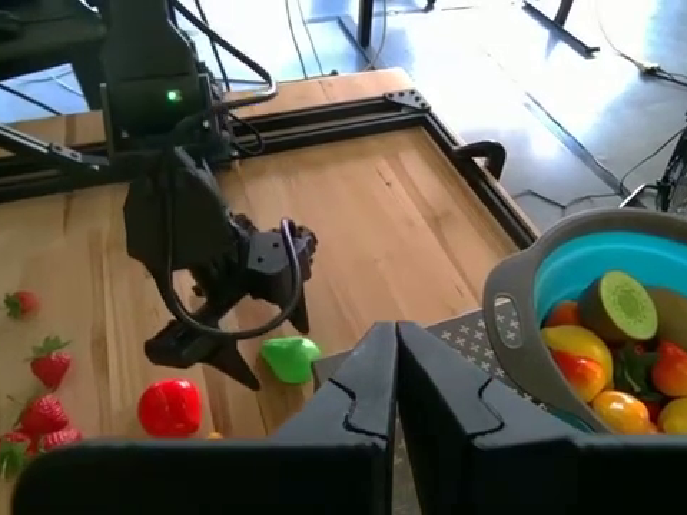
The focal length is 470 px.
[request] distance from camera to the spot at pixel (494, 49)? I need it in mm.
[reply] Estimated at 2826 mm.
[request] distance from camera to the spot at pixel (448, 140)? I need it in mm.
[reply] Estimated at 714 mm.
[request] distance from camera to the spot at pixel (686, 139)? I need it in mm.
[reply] Estimated at 1585 mm.
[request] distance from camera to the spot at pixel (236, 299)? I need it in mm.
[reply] Estimated at 386 mm.
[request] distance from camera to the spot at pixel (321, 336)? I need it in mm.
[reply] Estimated at 499 mm.
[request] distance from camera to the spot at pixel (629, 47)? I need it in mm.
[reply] Estimated at 2893 mm.
